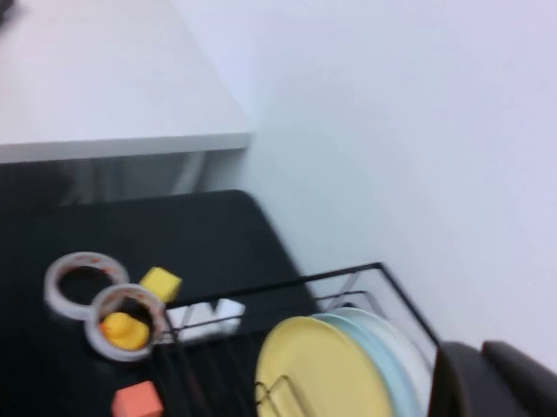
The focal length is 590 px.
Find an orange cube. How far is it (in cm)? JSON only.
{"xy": [138, 406], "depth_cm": 61.9}
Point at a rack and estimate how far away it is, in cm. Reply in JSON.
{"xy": [211, 395], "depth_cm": 67.4}
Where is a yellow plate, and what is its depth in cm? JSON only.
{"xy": [335, 377], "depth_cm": 57.4}
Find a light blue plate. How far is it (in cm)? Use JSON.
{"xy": [406, 406], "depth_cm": 52.9}
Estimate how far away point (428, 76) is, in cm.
66.7
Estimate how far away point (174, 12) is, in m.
1.21
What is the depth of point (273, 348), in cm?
64.5
